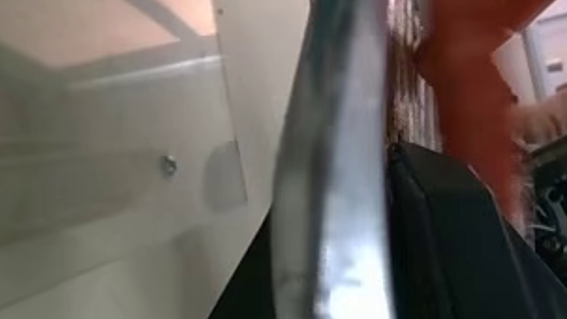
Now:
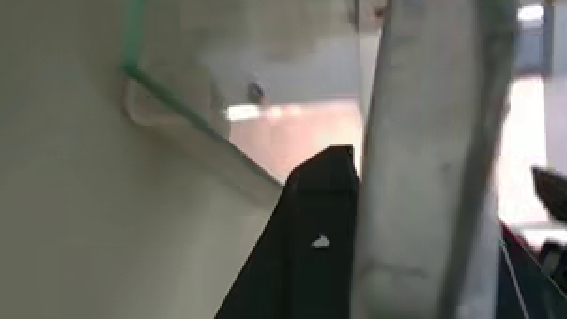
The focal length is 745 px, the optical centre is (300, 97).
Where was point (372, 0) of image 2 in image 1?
out of view
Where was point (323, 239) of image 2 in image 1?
on the gripper
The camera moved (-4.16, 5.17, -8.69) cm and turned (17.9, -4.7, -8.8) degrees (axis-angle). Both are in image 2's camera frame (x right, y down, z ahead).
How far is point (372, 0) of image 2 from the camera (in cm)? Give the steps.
Match in image 1: out of view, so can't triangulate
Estimated depth ≈ 41.1 cm
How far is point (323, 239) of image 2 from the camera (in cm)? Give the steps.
Match in image 1: it moves with the camera, so can't triangulate
Estimated depth ≈ 7.6 cm
